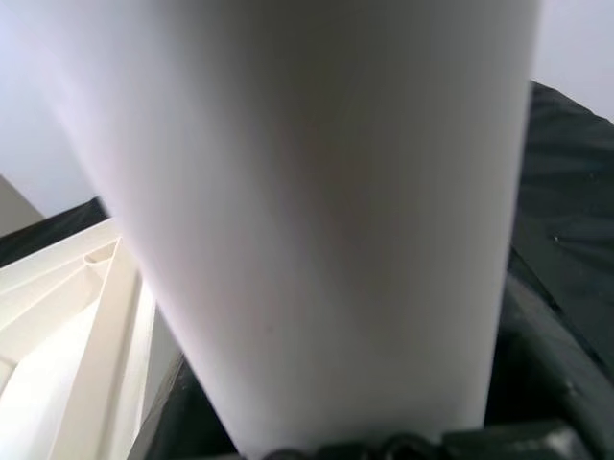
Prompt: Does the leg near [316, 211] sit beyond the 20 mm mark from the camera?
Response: Yes

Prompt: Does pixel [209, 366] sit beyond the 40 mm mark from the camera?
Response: Yes

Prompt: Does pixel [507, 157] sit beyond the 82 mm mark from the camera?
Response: No

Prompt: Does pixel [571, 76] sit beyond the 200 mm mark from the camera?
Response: Yes

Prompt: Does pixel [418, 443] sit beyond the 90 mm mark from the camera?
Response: No

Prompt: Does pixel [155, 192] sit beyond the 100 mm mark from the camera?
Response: No

